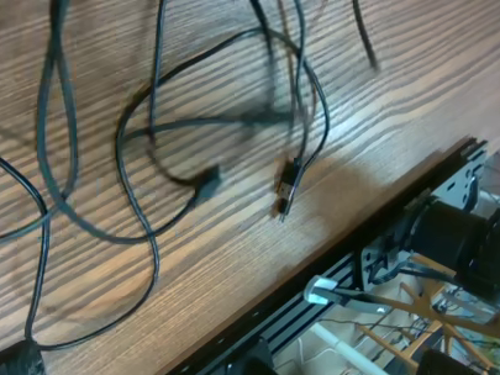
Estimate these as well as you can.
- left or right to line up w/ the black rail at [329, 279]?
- Right
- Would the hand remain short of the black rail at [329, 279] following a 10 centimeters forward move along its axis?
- Yes
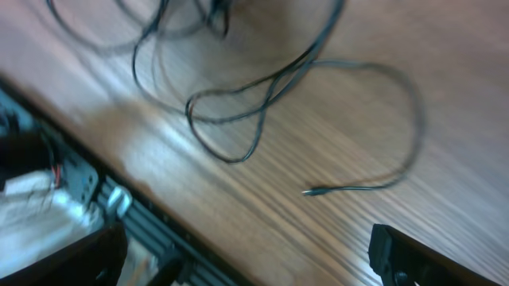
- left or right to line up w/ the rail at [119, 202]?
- Left
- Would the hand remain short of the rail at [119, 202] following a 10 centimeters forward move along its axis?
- Yes
